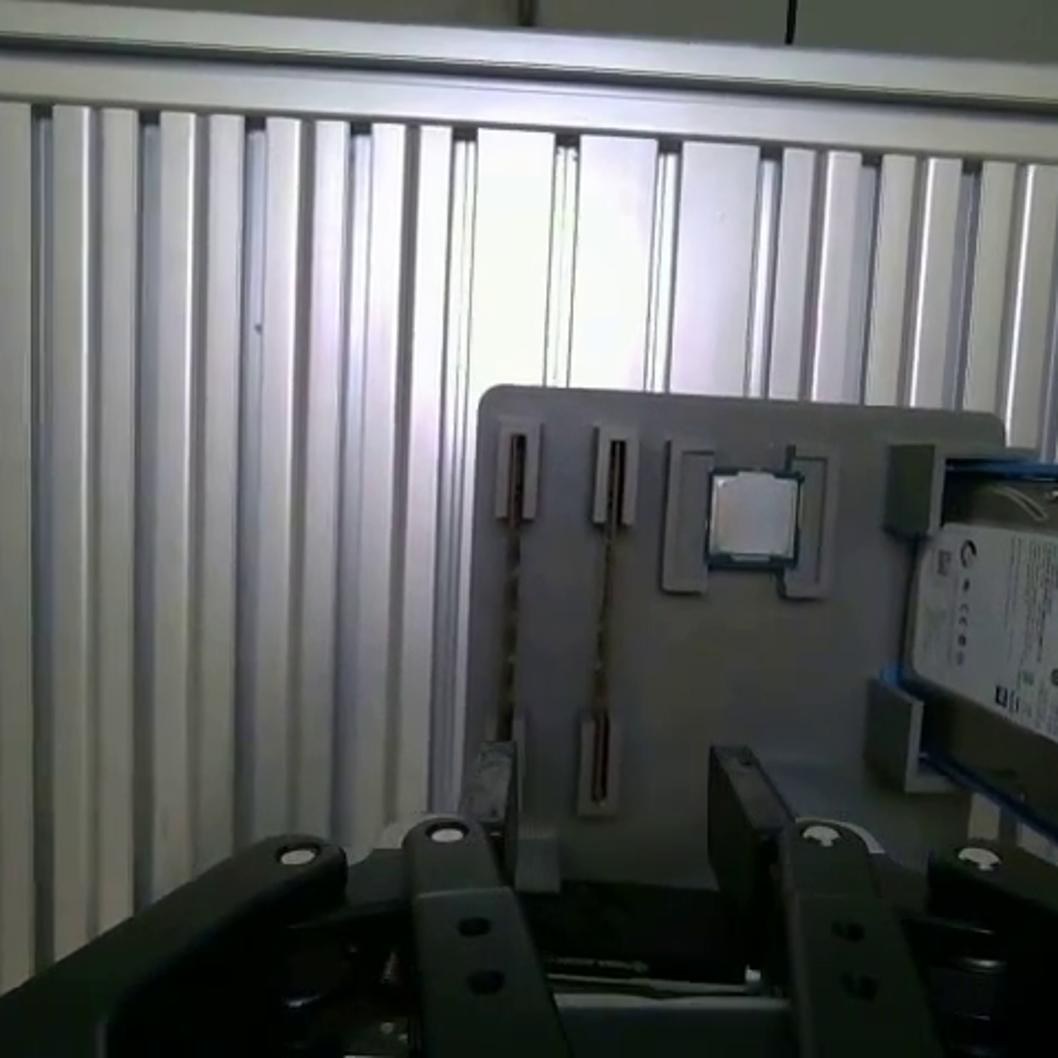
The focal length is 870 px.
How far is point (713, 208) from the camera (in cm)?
33.1
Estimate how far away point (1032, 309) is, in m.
0.338
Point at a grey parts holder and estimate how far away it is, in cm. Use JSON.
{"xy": [697, 655], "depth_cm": 33.9}
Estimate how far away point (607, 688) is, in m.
0.339
